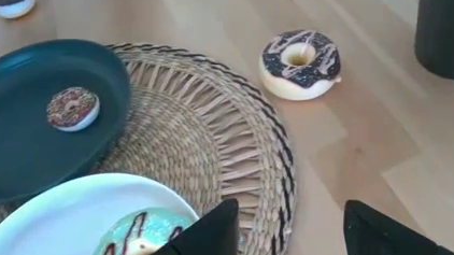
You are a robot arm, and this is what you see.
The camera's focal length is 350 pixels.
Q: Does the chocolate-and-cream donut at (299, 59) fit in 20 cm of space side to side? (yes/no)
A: yes
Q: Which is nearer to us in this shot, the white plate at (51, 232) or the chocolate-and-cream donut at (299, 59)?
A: the white plate
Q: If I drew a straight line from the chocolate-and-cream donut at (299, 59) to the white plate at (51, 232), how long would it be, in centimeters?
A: 27.2 cm
